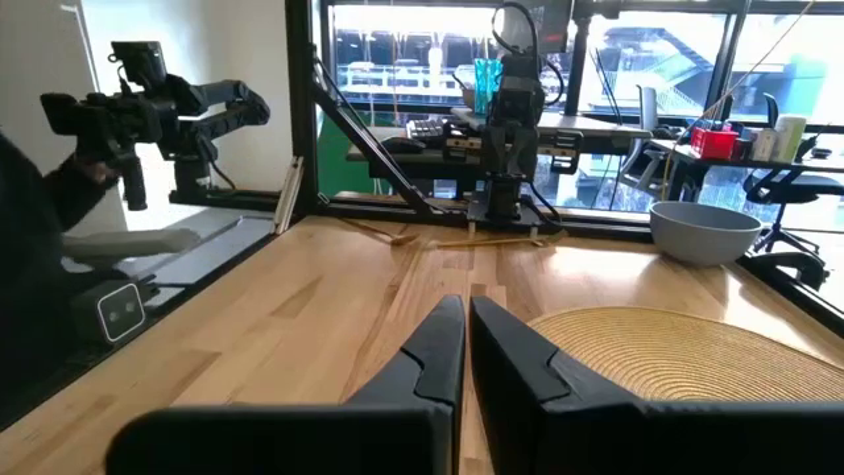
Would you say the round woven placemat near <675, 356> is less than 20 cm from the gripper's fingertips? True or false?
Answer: false
